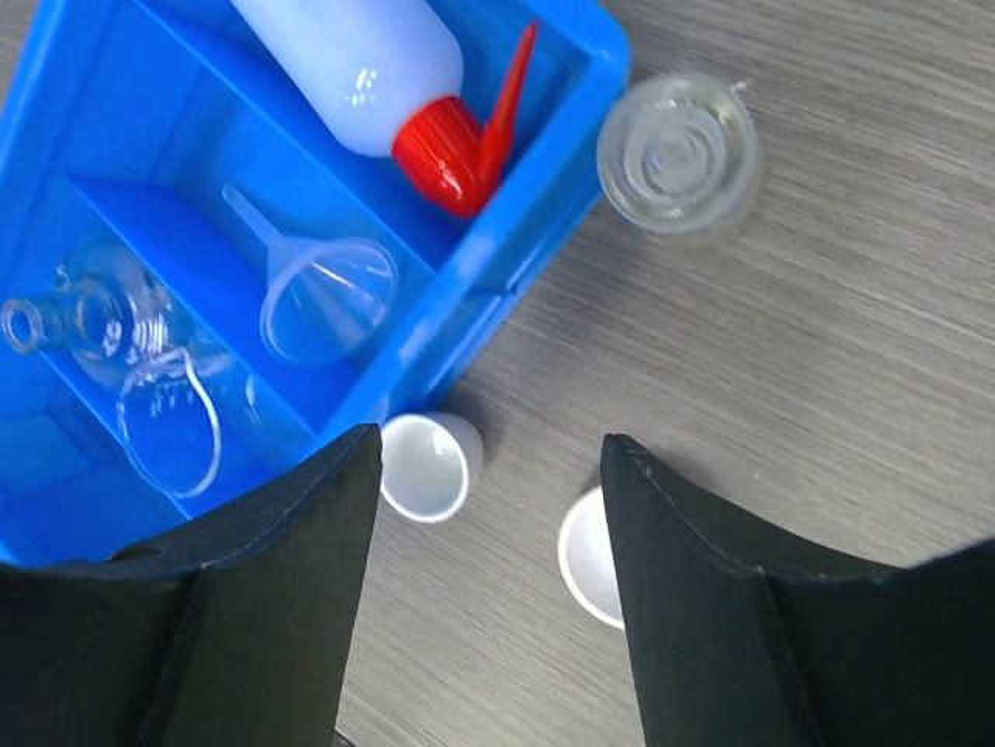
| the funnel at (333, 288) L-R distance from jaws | left by 7.0 centimetres |
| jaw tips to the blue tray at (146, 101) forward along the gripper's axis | 18.5 centimetres |
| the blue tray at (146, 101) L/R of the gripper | left |
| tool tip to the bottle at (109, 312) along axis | 10.9 centimetres |
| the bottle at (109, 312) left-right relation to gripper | left |
